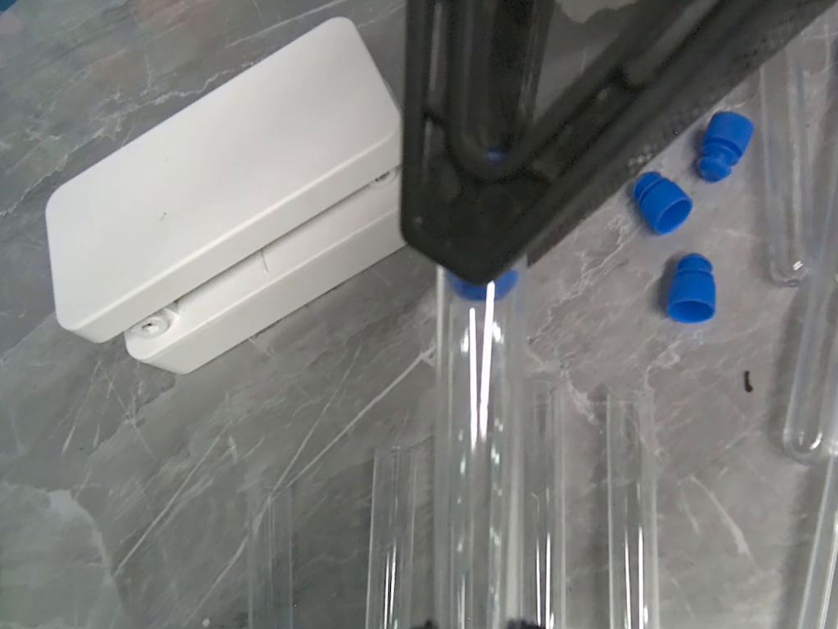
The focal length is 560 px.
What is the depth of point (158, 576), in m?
0.218
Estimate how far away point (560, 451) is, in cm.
19.5
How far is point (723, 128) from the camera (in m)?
0.204
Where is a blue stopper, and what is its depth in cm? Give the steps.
Location: (692, 293)
Opposite edges: (691, 254), (691, 322)
Span in the image = 322 − 254 = 68 px
Physical span ≈ 2.2 cm
Distance = focal length × physical span ÷ span in the image = 560 × 2.2 ÷ 68 = 18.1 cm
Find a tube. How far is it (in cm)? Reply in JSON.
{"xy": [813, 417], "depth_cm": 17.8}
